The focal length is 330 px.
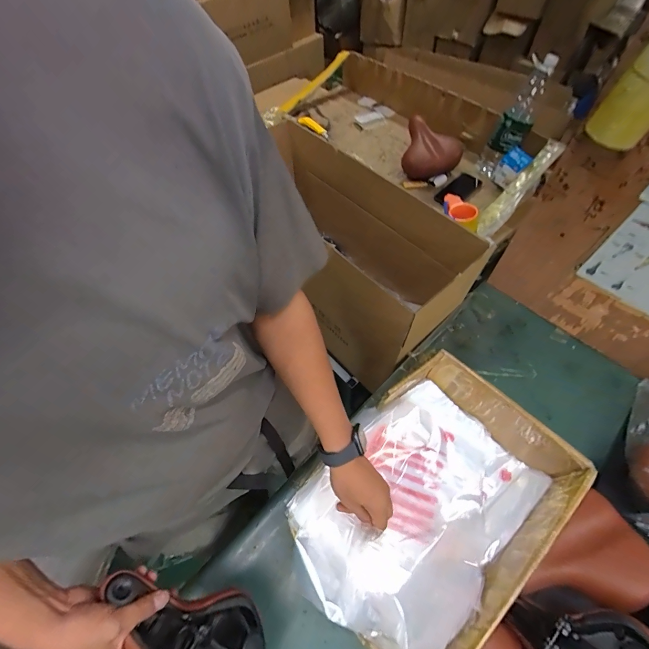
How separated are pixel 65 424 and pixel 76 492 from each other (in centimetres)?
7.2

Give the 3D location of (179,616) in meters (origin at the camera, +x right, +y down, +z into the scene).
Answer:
(-0.196, 0.394, 0.446)

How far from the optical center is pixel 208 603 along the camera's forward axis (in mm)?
462

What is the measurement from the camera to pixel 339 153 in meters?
0.993

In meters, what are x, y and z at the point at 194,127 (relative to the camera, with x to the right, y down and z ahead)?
(-0.071, -0.108, 0.180)

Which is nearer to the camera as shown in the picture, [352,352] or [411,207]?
[411,207]

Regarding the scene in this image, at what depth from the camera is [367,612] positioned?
1.716 ft

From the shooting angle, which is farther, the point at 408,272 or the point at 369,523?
the point at 408,272

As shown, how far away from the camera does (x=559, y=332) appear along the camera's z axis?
2.919 feet

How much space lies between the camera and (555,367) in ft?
2.778

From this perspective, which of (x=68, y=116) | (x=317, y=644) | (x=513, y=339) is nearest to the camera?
(x=68, y=116)

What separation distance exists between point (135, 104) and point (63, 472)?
22.9 cm

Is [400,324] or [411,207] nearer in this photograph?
[400,324]

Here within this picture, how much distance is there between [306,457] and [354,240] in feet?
2.462

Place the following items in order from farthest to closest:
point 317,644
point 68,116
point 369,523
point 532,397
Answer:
point 532,397
point 317,644
point 369,523
point 68,116

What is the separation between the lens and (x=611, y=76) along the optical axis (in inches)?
21.03

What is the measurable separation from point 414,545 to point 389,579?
68 mm

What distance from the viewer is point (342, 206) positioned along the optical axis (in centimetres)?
112.1

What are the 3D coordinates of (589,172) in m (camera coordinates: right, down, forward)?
(0.512, -0.293, 0.636)

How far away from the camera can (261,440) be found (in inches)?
20.48

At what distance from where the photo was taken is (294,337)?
1.427 ft

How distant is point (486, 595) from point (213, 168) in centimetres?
63.9

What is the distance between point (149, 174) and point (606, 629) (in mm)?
777
